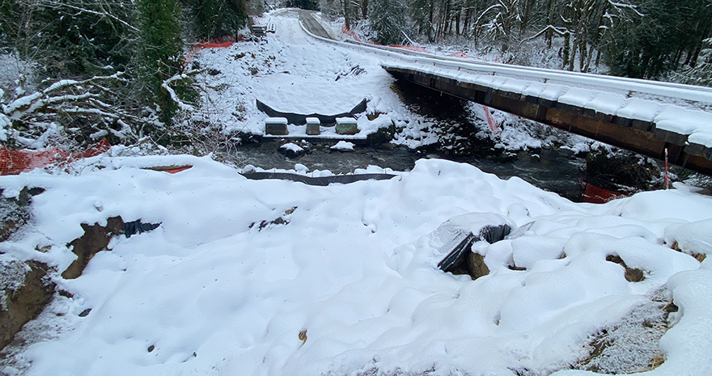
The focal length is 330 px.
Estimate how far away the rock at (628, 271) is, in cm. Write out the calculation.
Edges: (605, 257), (643, 280)
Real size ≈ 31.8 cm
Size in the image = sqrt((643 - 605)^2 + (280 - 257)^2) = 44 px
Distance from the camera = focal length * real size / size in the image = 330 * 31.8 / 44 = 238.5 cm
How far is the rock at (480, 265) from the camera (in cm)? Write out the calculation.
Edges: (471, 252), (481, 277)
Real size ≈ 30.4 cm
Size in the image = sqrt((481 - 471)^2 + (277 - 252)^2) = 27 px
Distance from the camera = focal length * real size / size in the image = 330 * 30.4 / 27 = 371.6 cm
